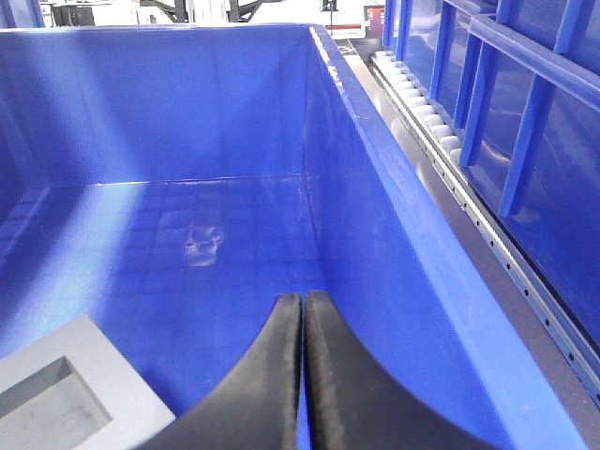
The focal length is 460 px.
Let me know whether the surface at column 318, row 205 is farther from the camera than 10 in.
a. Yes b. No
a
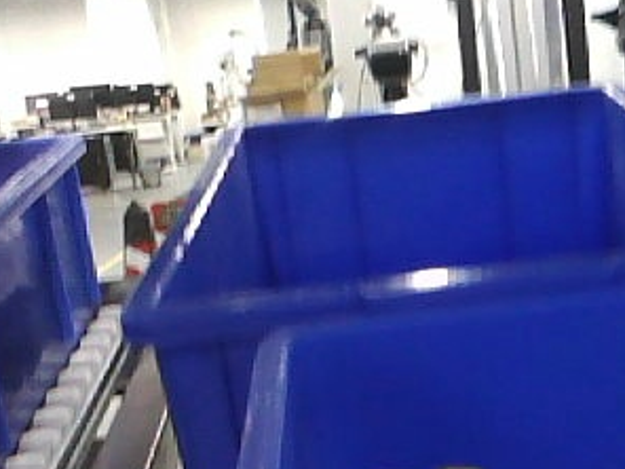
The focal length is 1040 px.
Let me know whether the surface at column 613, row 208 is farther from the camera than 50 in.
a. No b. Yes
a
